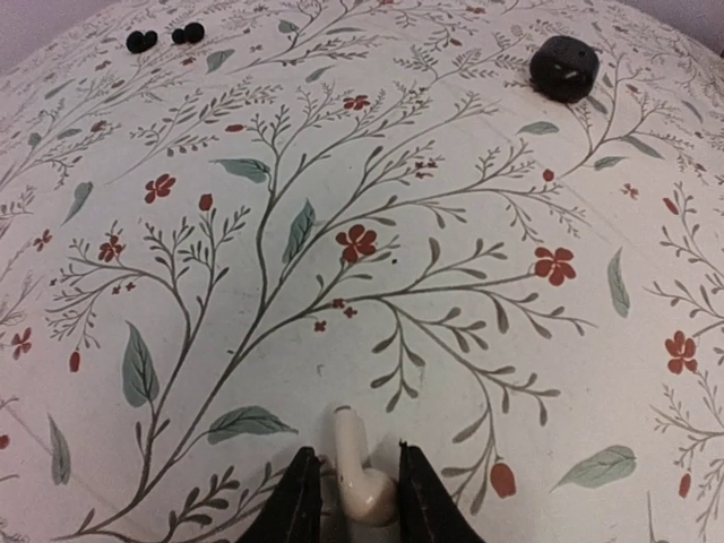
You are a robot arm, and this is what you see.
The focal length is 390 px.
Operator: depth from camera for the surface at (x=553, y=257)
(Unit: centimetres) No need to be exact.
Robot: ~13 centimeters
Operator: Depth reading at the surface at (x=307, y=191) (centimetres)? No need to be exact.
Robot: ~15 centimeters
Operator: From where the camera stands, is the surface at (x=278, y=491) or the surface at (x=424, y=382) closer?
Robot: the surface at (x=278, y=491)
